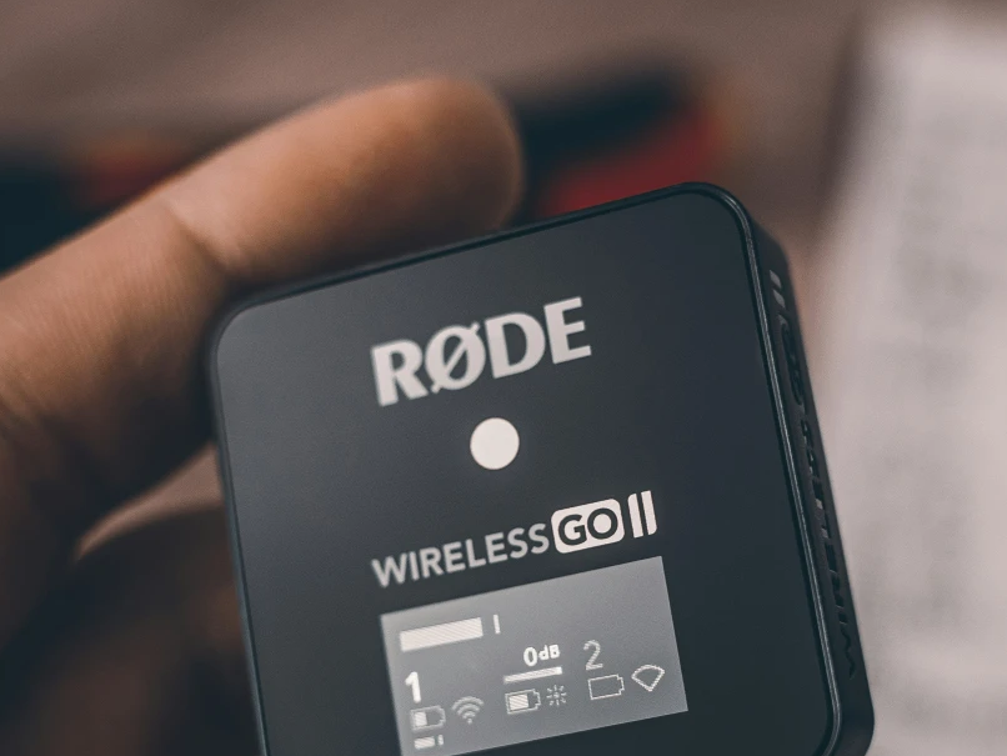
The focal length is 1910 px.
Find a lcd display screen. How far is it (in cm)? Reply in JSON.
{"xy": [532, 660], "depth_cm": 15.1}
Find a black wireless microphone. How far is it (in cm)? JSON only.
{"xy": [539, 534], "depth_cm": 15.3}
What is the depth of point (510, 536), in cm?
15.3
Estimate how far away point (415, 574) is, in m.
0.155
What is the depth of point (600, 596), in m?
0.151
